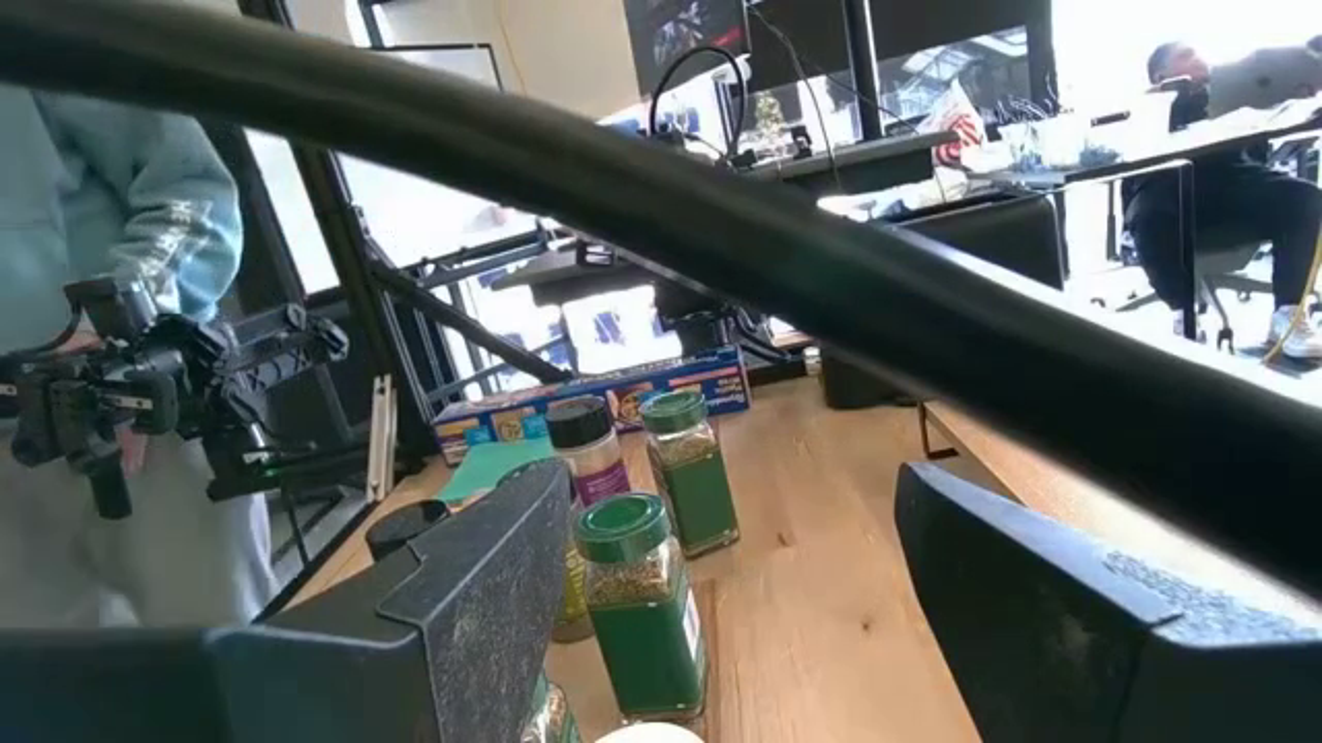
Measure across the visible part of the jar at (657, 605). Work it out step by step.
True size: about 4.8 cm
Opposite edges: (594, 622), (692, 597)
Apparent size = sqrt((692 - 594)^2 + (622 - 597)^2) = 101 px
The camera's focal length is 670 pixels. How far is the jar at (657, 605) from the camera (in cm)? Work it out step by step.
Depth = focal length * true size / apparent size = 670 * 4.8 / 101 = 31.8 cm
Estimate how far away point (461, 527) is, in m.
0.080
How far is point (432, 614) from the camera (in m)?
0.060
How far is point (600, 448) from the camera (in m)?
0.402
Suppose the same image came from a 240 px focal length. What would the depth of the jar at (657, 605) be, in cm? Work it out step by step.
Depth = focal length * true size / apparent size = 240 * 4.8 / 101 = 11.4 cm
